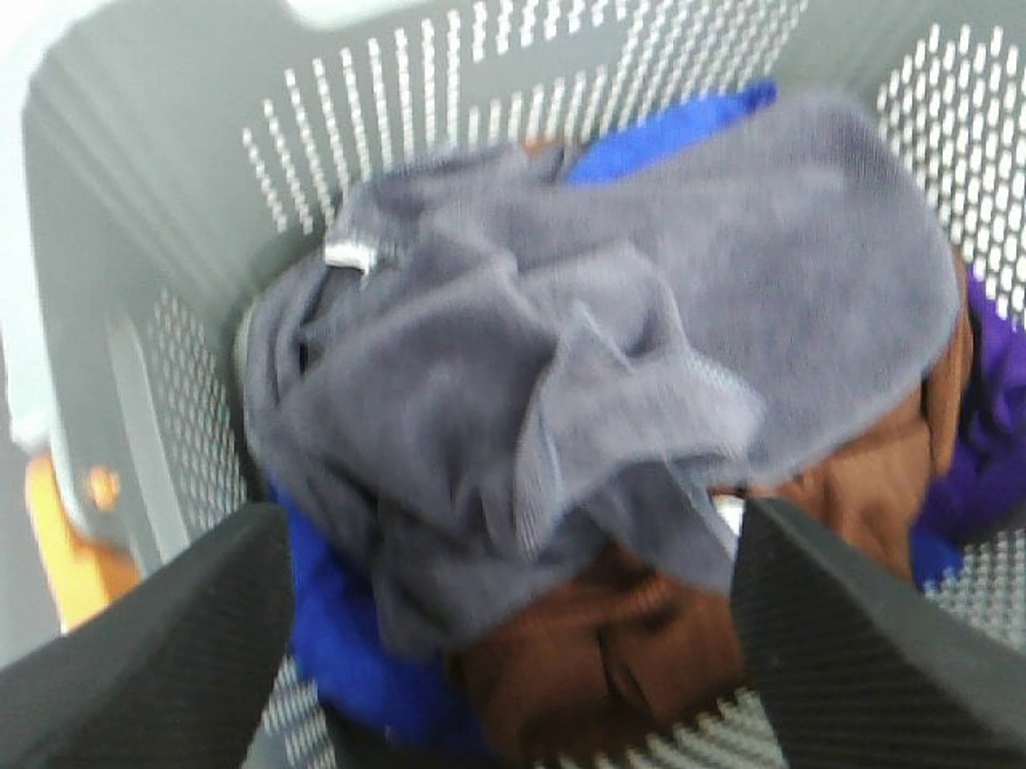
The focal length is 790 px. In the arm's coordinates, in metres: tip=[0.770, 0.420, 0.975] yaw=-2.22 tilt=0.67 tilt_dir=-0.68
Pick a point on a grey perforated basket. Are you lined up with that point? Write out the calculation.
Grey perforated basket: pixel (194, 135)
Where the gripper would land if lowered straight down: (484, 580)
Gap right in the image ~ -0.099 m
Gap up in the image ~ 0.139 m
Image right, in the arm's axes = (cos(yaw), sin(yaw)) = (cos(-2.22), sin(-2.22)) = (-0.605, -0.797)
Image up, in the arm's axes = (-sin(yaw), cos(yaw)) = (0.797, -0.605)
Move = gap right * image right + gap up * image up = -0.099 * (-0.605, -0.797) + 0.139 * (0.797, -0.605) = (0.171, -0.005) m
Goal = tip + move = (0.770, 0.420) + (0.171, -0.005) = (0.941, 0.415) m
Length of the move = sqrt(0.171**2 + (-0.005)**2) = 0.171 m
Lined up (within 0.02 m)? 0.171 >= 0.02, so no
